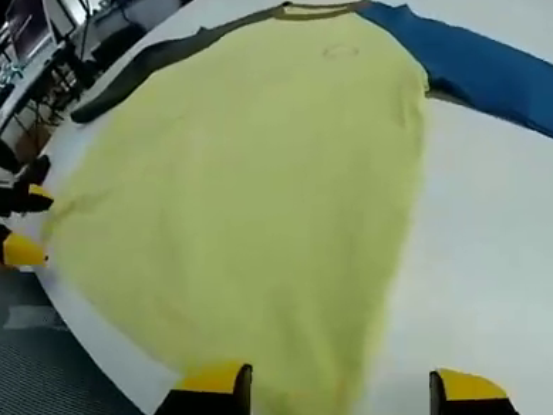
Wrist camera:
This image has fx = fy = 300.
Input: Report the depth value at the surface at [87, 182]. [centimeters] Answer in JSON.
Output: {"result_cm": 29.5}
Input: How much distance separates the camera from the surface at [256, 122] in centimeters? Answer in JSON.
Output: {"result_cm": 23.4}
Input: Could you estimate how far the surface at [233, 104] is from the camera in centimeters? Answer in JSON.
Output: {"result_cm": 25.9}
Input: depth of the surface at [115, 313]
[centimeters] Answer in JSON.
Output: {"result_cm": 18.8}
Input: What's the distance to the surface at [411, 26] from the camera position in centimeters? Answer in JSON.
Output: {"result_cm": 25.8}
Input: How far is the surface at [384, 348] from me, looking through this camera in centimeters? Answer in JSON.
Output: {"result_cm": 12.3}
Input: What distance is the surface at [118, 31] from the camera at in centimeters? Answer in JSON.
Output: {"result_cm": 196.9}
